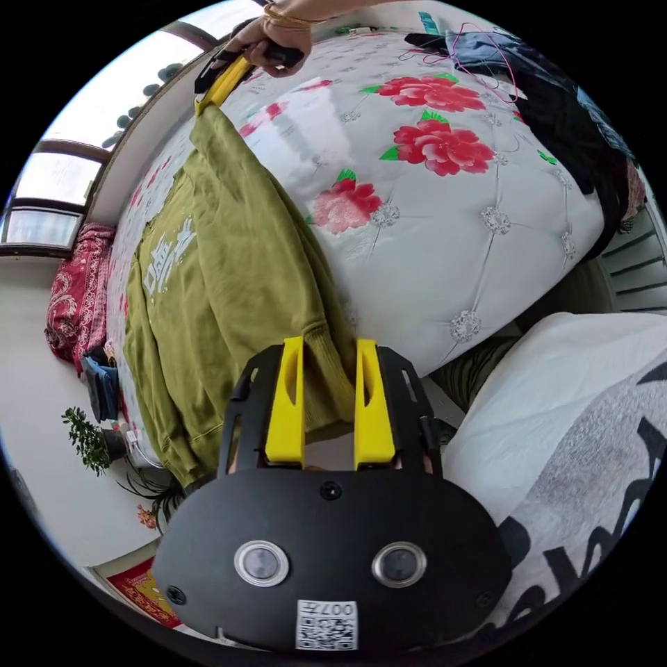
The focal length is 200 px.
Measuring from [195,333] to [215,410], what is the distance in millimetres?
105

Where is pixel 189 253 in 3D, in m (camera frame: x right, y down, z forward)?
(-0.240, -0.142, 0.248)

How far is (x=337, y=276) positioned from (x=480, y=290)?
5.38 inches

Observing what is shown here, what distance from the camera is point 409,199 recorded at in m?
0.160

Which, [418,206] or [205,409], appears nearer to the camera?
[418,206]

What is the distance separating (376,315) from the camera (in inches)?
6.82

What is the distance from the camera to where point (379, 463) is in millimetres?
61

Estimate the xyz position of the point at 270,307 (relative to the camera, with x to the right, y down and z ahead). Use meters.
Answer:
(-0.063, -0.032, 0.184)

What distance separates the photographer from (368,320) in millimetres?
176

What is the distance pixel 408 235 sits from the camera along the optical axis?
0.162 metres

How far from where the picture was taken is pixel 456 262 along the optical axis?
0.148 metres

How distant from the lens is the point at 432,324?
160 mm

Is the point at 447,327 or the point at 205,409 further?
the point at 205,409

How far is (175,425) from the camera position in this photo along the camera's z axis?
9.89 inches

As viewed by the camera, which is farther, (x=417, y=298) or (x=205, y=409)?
(x=205, y=409)

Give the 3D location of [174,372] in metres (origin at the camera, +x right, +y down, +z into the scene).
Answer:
(-0.261, 0.053, 0.250)

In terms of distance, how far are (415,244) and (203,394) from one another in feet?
1.005

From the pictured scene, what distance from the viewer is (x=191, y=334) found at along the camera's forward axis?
0.223m

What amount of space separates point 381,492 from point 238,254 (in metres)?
0.251

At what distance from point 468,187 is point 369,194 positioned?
0.110m

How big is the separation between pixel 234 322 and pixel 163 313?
245 mm
